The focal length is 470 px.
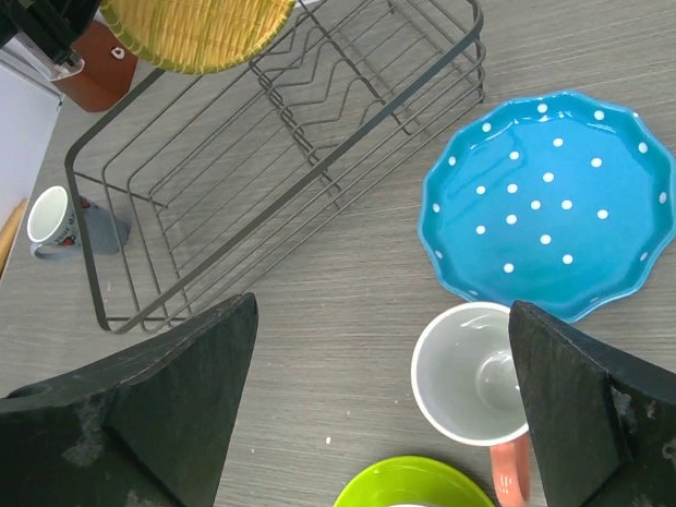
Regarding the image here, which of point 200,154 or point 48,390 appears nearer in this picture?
point 48,390

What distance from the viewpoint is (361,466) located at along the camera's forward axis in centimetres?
38.6

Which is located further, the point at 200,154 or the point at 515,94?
the point at 200,154

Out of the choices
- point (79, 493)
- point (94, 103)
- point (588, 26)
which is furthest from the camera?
point (94, 103)

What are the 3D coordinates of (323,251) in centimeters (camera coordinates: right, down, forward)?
(-1.4, -0.2, 47.4)

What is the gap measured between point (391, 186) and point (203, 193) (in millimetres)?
249

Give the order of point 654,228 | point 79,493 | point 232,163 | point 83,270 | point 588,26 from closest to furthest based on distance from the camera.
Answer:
point 79,493, point 654,228, point 588,26, point 232,163, point 83,270

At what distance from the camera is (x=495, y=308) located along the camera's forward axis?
27.1 cm

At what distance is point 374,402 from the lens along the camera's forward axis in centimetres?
39.7

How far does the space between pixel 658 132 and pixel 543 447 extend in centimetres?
34.2

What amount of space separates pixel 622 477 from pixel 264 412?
1.338ft

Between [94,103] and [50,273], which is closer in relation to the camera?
[50,273]

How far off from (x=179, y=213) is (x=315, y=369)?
11.10 inches

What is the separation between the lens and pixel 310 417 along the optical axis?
42.4 centimetres

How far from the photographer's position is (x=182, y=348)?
10.4cm

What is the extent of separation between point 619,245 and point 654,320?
0.190 ft

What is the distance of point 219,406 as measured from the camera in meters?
0.124

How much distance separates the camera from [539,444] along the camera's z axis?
0.377ft

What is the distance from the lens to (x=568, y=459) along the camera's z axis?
9.6 cm

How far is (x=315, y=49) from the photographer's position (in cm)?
57.0

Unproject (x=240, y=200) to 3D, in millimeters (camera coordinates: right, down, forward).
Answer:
(-109, -61, 550)

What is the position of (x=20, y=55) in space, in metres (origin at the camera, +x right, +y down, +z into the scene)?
(-0.524, -0.329, 0.838)

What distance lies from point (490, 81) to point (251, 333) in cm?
38.7
